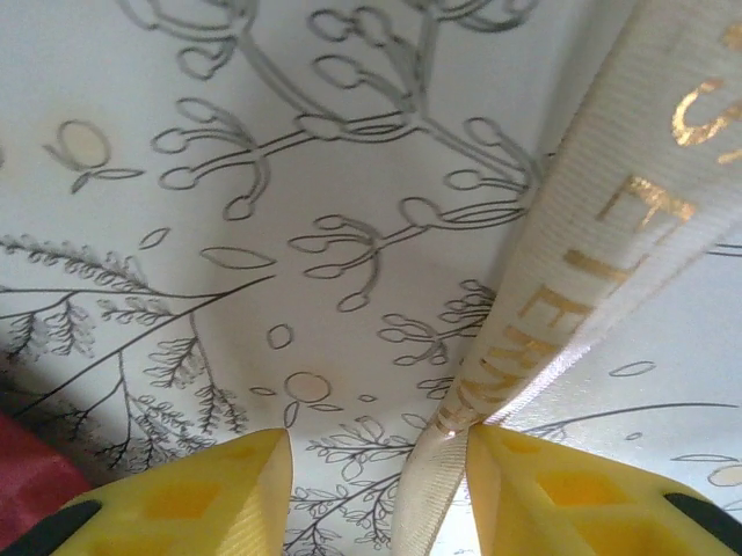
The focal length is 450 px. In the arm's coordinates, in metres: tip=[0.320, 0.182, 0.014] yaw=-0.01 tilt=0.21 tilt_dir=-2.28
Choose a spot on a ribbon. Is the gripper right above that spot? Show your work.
Ribbon: at (580, 256)
Where the gripper would land: (381, 437)
Offset right in the picture ~ 0.028 m
Offset up in the picture ~ 0.048 m
Picture right, in the arm's axes = (cos(yaw), sin(yaw)) = (cos(-0.01), sin(-0.01)) = (1.000, -0.010)
Picture up, in the arm's axes = (-sin(yaw), cos(yaw)) = (0.010, 1.000)
Move = offset right * picture right + offset up * picture up = 0.028 * (1.000, -0.010) + 0.048 * (0.010, 1.000) = (0.028, 0.048) m
New position = tip + move = (0.320, 0.182) + (0.028, 0.048) = (0.348, 0.230) m
Length of the move = sqrt(0.028**2 + 0.048**2) = 0.056 m
Lined up (within 0.02 m)? 0.056 >= 0.02, so no
